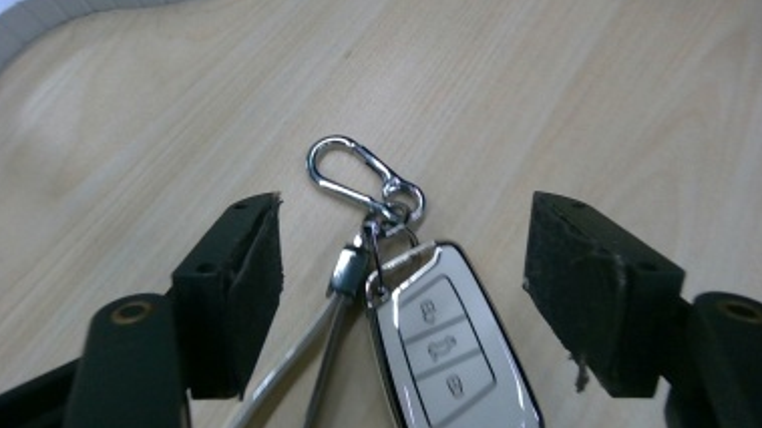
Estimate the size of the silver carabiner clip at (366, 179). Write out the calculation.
Real size: about 4.7 cm
Opposite edges: (310, 149), (424, 210)
Size in the image = sqrt((424 - 310)^2 + (210 - 149)^2) = 129 px
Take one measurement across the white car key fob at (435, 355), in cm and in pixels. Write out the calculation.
Real size: about 3.8 cm
Opposite edges: (383, 377), (500, 329)
Size in the image = sqrt((500 - 383)^2 + (377 - 329)^2) = 126 px
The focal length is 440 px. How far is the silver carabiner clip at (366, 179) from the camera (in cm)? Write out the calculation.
Depth = focal length * real size / size in the image = 440 * 4.7 / 129 = 16.0 cm
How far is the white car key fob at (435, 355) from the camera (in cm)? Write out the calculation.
Depth = focal length * real size / size in the image = 440 * 3.8 / 126 = 13.3 cm
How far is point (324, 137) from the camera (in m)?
0.166
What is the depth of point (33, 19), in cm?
17.4
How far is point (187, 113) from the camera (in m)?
0.169
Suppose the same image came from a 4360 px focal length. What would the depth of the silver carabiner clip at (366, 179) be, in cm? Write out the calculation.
Depth = focal length * real size / size in the image = 4360 * 4.7 / 129 = 158.9 cm
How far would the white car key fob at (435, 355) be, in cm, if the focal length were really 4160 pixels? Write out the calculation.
Depth = focal length * real size / size in the image = 4160 * 3.8 / 126 = 125.5 cm
